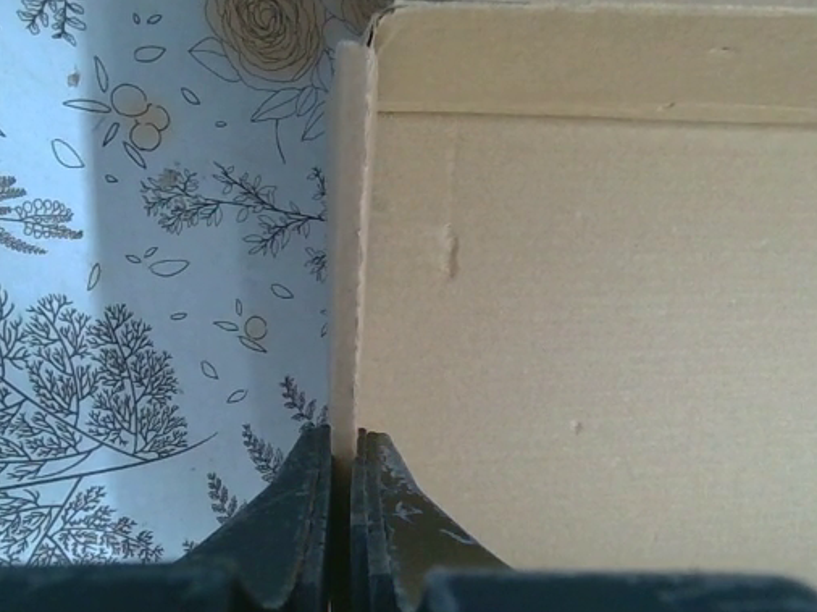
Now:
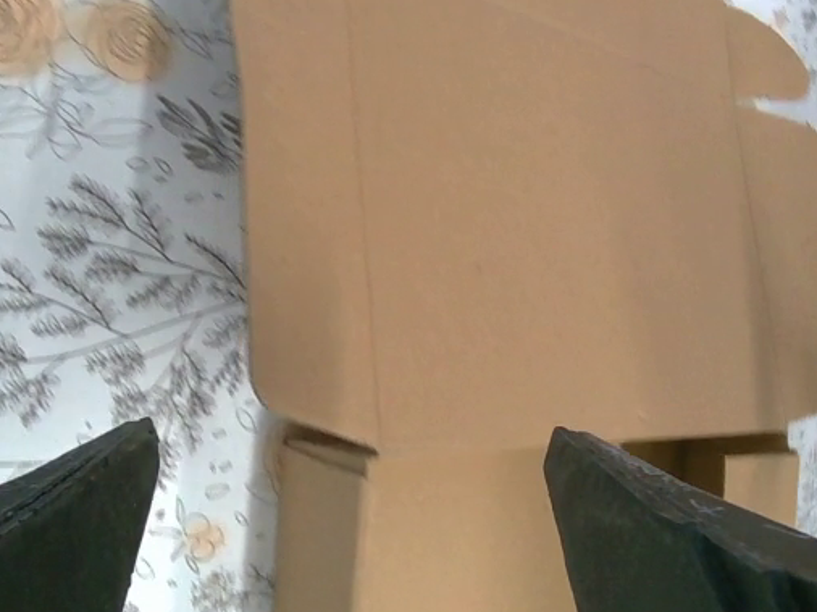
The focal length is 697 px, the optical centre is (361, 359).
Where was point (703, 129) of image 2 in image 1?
out of view
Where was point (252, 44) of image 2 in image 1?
out of view
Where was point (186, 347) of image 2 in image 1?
out of view
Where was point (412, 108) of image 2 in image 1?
out of view
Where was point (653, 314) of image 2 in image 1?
out of view
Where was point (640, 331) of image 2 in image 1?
out of view
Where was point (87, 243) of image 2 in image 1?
out of view
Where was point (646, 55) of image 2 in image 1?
out of view
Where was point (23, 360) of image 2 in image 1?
out of view
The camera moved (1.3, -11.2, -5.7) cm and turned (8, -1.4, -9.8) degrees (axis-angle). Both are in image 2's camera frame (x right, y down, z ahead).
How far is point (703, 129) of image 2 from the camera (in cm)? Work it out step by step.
In image 1: out of view, so can't triangulate
Estimated depth: about 35.3 cm
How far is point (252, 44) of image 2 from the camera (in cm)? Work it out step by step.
In image 1: out of view, so can't triangulate
Estimated depth: about 19.7 cm
